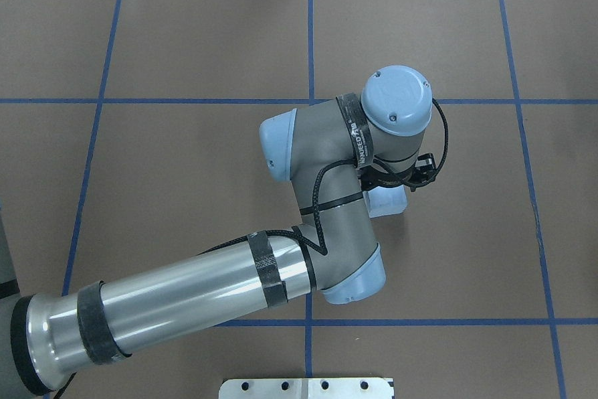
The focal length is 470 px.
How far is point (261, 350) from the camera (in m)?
0.740
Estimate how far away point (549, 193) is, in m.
0.838
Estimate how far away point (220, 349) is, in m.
0.740
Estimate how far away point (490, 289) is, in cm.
78.2
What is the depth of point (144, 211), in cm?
82.0
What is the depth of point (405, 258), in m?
0.795
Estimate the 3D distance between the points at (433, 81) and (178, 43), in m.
0.514
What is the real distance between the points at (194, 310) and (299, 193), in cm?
16.1
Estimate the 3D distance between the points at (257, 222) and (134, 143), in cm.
27.6
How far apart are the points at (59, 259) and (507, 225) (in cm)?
77.0
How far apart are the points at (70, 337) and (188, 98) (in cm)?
54.1
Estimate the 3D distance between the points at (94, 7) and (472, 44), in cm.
78.2
